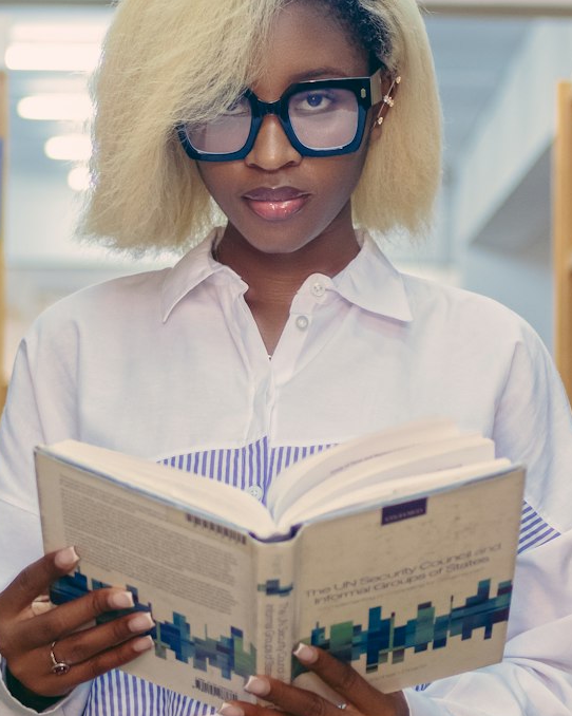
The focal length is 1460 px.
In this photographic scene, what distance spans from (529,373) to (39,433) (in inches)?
17.5

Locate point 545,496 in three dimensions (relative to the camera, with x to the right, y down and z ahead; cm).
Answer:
(23, 12, 129)

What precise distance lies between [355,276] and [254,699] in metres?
0.43

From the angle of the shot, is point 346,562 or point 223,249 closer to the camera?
point 346,562

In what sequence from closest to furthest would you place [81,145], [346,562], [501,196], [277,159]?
[346,562] < [277,159] < [81,145] < [501,196]

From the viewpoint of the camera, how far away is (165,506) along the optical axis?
101cm

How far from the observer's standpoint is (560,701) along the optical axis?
4.08ft

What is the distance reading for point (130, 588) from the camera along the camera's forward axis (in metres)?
1.10

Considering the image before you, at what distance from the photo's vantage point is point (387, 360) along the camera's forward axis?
52.3 inches

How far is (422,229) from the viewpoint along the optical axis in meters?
1.54

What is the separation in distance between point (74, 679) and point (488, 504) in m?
0.35

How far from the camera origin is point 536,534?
1268mm

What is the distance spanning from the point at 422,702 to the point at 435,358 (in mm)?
310

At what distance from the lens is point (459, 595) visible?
3.60ft

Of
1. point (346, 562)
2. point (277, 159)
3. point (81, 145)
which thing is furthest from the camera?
point (81, 145)

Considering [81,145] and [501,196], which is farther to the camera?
[501,196]

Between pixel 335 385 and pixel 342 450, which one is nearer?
pixel 342 450

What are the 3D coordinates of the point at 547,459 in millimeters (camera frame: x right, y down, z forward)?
(232, 90, 1304)

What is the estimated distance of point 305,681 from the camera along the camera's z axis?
3.64ft

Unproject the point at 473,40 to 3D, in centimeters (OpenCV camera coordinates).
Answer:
(97, -165, 758)

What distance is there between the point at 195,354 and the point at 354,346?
14 cm

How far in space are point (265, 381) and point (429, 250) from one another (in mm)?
516

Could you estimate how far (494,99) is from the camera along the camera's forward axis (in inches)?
348
